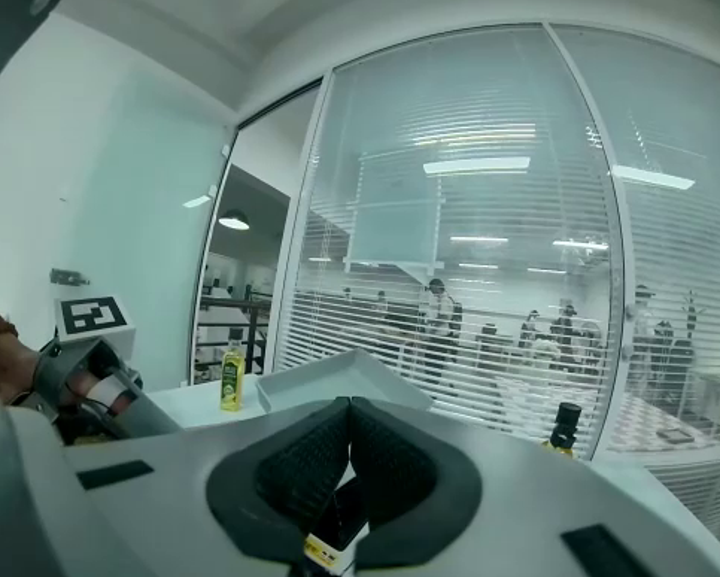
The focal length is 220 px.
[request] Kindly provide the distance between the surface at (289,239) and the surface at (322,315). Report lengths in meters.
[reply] Just about 0.342m.
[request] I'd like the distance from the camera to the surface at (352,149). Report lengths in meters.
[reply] Looks like 0.802m.
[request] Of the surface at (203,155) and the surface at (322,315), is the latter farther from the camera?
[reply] no
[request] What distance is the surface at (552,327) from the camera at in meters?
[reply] That's 0.461m.
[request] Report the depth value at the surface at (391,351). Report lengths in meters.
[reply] Depth: 0.655m.
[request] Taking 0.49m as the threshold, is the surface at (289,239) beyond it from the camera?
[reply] yes
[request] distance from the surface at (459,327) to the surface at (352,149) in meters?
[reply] My estimate is 0.748m.
